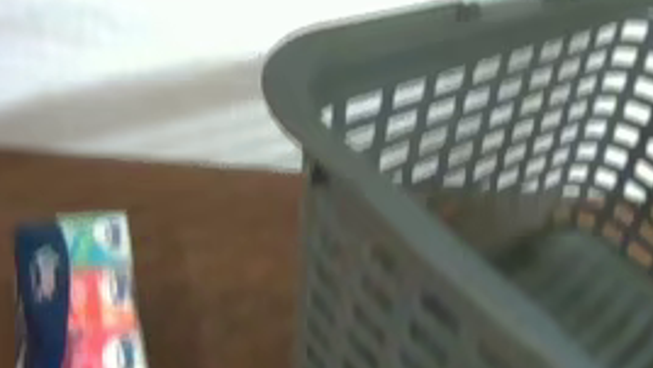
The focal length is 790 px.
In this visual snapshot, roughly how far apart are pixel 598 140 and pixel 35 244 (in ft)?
1.47

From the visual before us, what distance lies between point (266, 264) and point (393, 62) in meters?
0.29

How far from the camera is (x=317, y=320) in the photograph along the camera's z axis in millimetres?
418

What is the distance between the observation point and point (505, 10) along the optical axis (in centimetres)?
48.6

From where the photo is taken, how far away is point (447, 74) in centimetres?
46.8

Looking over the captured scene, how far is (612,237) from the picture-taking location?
71.1 cm

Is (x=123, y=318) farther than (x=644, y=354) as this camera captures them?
No

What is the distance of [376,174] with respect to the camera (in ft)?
1.07

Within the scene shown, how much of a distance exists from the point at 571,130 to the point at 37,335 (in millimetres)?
418

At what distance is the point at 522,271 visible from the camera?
2.206 feet

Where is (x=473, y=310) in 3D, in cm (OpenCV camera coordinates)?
(5.5, 4.7, 28.9)

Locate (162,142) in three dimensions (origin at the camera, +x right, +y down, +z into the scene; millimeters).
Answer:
(-141, -36, 736)

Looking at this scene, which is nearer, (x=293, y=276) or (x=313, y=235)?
(x=313, y=235)

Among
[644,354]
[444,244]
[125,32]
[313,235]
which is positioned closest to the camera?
[444,244]

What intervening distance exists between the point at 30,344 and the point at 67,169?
0.796ft

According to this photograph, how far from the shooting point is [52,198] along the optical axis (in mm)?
688

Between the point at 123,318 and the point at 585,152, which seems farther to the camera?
the point at 585,152

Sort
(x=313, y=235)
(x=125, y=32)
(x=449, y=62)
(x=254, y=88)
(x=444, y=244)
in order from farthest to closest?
(x=254, y=88) → (x=125, y=32) → (x=449, y=62) → (x=313, y=235) → (x=444, y=244)

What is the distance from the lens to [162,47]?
67.3cm

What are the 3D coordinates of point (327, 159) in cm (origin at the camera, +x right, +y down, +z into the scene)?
(0.1, -1.0, 32.7)

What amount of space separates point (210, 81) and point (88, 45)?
9.7 centimetres

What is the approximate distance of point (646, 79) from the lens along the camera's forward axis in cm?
62.9

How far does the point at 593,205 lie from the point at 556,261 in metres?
0.07
